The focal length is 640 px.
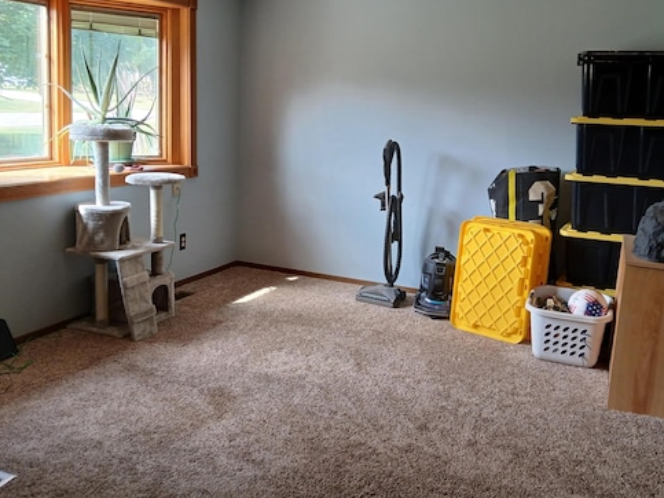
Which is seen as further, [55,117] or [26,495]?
[55,117]

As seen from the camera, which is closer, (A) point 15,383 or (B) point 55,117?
(A) point 15,383

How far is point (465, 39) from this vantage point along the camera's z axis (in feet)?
12.8

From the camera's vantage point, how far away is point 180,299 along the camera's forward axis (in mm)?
4083

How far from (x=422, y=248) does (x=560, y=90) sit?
133 cm

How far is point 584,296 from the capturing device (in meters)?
3.16

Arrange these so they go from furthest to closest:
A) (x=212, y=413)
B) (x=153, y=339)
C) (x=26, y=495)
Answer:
(x=153, y=339) → (x=212, y=413) → (x=26, y=495)

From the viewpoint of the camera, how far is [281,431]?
2.47m

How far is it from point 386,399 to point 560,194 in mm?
1808

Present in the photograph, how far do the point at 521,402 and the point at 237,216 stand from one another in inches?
110

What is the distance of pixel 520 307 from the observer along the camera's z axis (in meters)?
3.44

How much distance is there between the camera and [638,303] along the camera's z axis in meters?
2.58

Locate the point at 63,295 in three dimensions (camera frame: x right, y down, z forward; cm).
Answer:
(-144, 25, 355)

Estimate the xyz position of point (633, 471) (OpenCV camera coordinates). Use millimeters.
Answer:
(1058, 779, 2233)

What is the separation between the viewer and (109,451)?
2327 mm

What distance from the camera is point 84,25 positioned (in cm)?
375

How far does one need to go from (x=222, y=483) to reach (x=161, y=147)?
2744 mm

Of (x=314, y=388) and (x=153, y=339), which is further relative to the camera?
(x=153, y=339)

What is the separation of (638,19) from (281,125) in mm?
2415

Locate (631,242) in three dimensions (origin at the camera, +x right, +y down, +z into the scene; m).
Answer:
(1.41, -0.03, 2.94)

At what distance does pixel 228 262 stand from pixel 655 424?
319cm

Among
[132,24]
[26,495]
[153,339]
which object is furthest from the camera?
[132,24]

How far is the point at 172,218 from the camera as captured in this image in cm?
425
